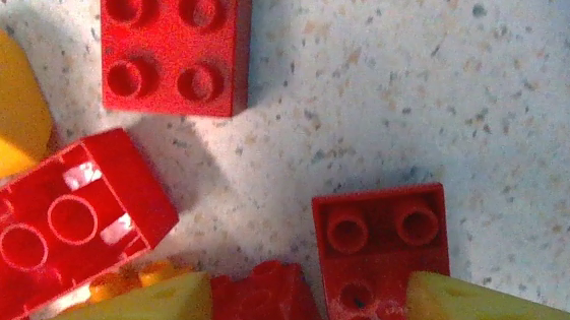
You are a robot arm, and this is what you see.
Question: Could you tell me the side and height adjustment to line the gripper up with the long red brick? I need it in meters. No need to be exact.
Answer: 0.03 m left and 0.06 m up

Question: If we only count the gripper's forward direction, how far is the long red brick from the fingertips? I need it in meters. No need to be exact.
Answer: 0.02 m

